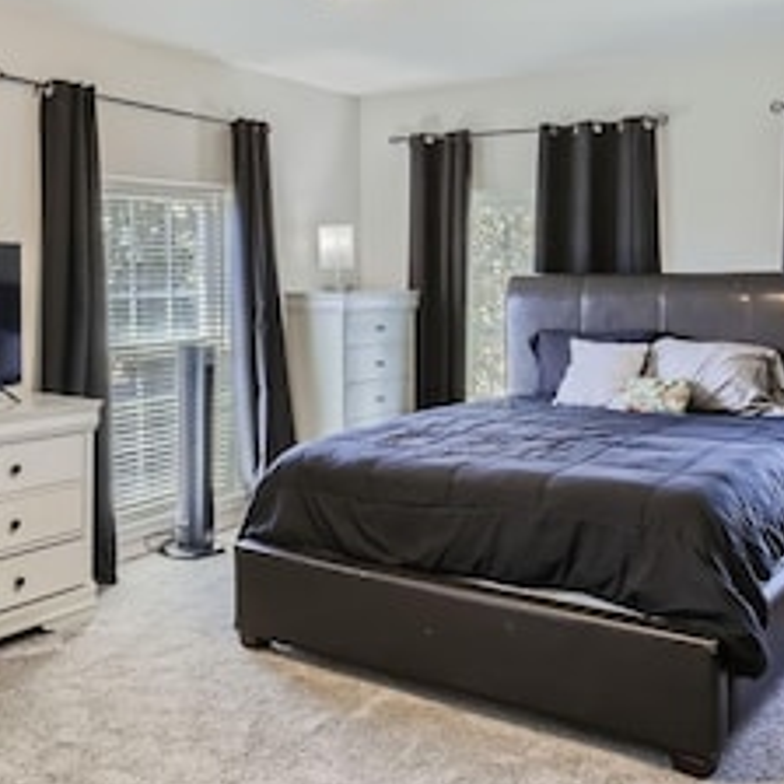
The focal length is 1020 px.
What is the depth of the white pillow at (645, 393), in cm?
447.7
